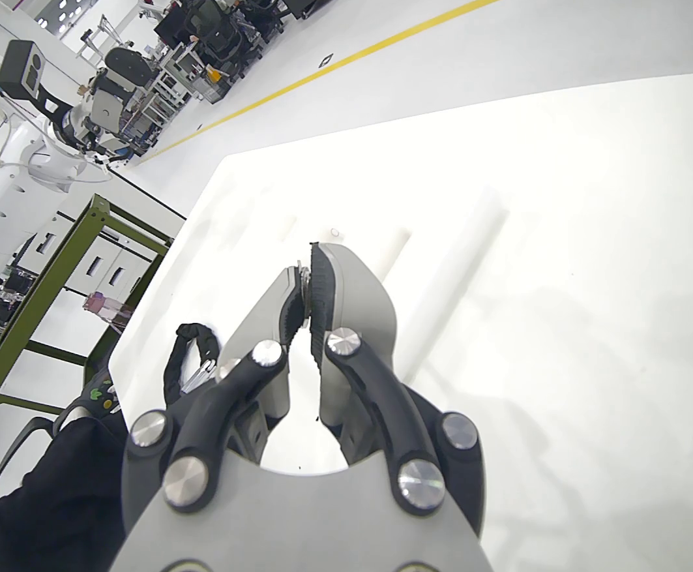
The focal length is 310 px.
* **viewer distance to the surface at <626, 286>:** 20.2 centimeters
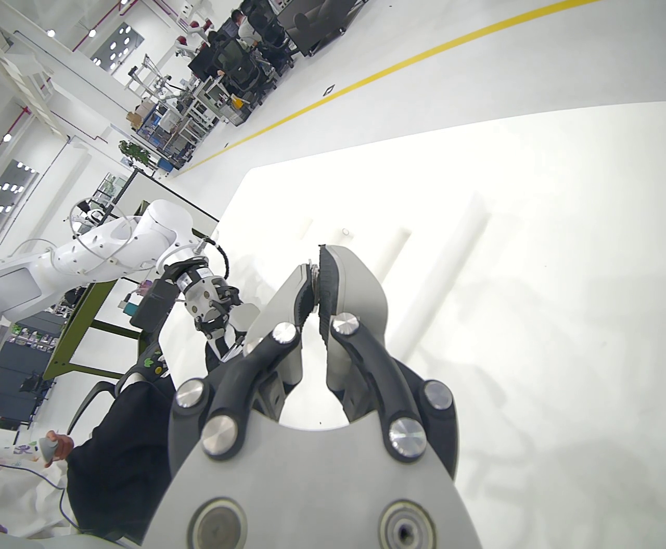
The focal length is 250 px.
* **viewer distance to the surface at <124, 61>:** 467.9 centimeters
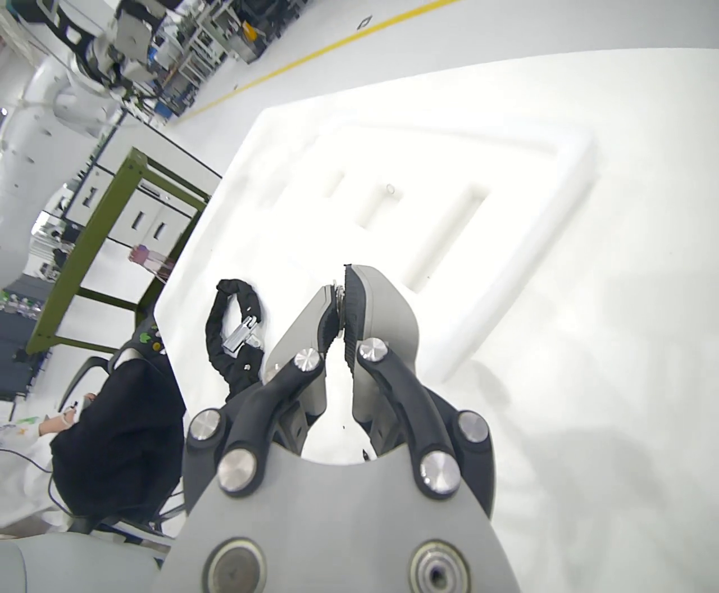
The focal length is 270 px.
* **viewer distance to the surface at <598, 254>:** 17.1 centimeters
